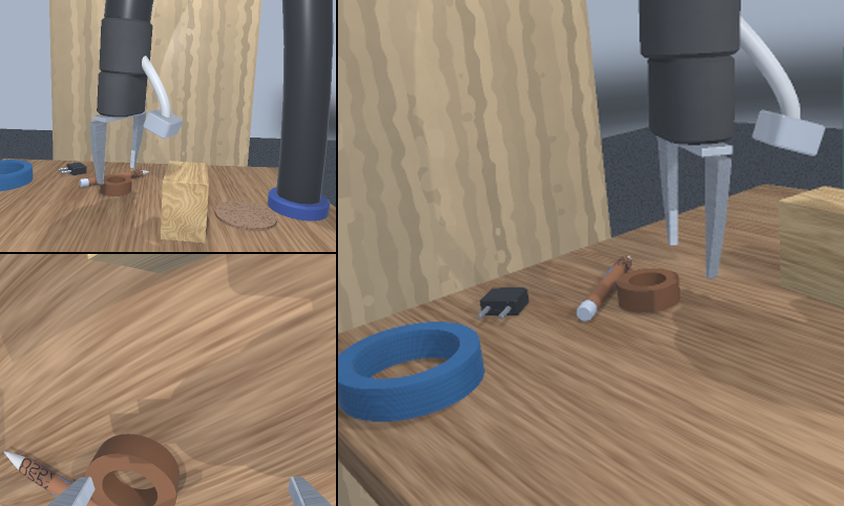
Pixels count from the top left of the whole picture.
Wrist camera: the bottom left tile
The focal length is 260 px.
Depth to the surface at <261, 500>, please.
15.0 cm
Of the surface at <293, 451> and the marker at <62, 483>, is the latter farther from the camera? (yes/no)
yes
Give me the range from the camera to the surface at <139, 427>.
14.3 cm
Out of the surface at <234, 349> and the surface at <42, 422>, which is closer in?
the surface at <234, 349>
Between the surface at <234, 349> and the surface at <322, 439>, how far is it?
7.5 cm
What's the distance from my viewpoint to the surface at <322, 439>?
13.0 cm
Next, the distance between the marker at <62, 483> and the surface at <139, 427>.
7.2 cm
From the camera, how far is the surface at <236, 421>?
13.3 cm
